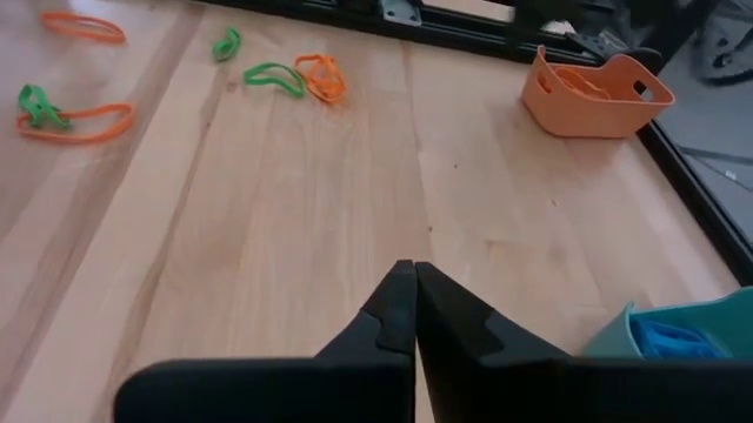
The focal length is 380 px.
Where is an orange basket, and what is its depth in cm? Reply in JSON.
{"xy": [584, 101], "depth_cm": 39.0}
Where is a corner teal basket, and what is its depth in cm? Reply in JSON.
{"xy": [720, 317], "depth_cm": 28.3}
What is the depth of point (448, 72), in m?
0.472
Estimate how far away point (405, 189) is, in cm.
33.3
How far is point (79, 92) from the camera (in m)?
0.319
